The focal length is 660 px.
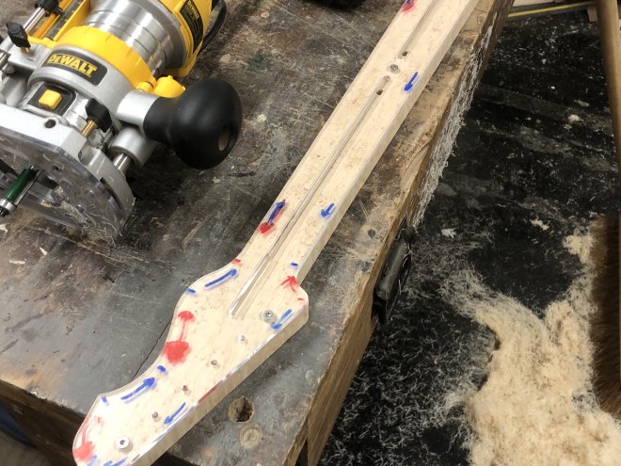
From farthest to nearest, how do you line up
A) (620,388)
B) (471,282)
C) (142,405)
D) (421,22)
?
(471,282) > (620,388) > (421,22) > (142,405)

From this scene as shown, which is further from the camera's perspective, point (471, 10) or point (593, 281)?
point (593, 281)

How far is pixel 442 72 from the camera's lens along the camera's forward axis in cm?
86

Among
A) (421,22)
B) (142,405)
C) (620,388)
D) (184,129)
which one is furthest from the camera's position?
(620,388)

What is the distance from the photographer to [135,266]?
70cm

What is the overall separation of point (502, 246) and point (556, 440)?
0.47m

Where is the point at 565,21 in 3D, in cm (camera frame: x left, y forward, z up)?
(-80, 207, 66)

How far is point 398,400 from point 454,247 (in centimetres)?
41

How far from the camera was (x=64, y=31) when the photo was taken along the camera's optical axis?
73 cm

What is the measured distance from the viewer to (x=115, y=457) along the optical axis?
1.72 feet

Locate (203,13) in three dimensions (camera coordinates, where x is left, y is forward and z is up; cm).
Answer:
(13, 80, 27)

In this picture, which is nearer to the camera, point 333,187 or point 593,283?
point 333,187

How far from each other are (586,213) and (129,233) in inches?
50.7

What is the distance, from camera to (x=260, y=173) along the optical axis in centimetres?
78

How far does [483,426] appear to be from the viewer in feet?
4.49

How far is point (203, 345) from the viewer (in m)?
0.58

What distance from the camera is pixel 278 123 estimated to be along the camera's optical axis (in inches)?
32.2

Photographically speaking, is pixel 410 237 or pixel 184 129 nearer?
pixel 184 129

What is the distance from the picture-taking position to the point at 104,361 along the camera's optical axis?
64 centimetres

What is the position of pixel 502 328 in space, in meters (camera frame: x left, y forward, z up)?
(-0.43, 1.49, -0.21)

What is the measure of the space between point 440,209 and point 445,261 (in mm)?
153

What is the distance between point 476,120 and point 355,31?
102 centimetres

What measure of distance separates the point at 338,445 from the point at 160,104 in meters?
0.94
